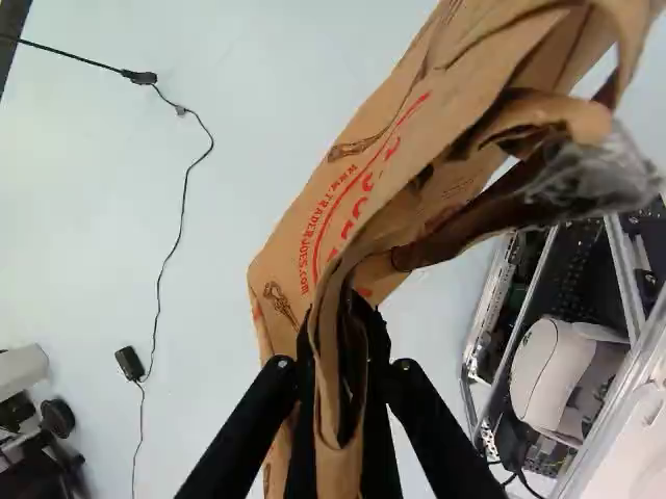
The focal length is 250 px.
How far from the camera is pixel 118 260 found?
1.231 meters

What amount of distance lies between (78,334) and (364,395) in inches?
84.90

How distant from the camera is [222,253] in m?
1.014

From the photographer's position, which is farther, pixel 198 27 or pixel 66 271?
pixel 66 271

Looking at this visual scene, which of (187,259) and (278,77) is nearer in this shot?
(278,77)

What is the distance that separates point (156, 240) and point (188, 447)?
3.708 feet

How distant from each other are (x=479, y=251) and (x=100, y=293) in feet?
5.985

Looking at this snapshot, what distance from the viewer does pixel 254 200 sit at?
36.27 inches

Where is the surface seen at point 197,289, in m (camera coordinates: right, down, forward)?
(-0.634, 0.133, 1.095)

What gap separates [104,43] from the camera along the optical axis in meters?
1.015

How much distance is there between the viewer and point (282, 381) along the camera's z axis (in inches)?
4.67

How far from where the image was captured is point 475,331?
0.708m

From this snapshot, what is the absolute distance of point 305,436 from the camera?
9.2 cm

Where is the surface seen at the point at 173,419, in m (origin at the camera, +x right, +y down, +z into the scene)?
(-0.907, 0.866, 1.325)

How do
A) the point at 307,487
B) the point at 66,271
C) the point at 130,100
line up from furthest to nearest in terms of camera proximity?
the point at 66,271 → the point at 130,100 → the point at 307,487

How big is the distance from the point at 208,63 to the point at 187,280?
33.35 inches

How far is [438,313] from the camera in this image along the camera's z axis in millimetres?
789

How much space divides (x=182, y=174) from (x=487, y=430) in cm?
126.9

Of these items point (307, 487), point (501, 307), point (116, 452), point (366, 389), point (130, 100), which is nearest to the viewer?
point (307, 487)

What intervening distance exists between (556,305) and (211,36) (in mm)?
1260

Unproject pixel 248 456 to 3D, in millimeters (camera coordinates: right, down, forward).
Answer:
(-35, 74, 92)

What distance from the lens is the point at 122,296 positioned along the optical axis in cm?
127.1

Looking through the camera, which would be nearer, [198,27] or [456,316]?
[456,316]
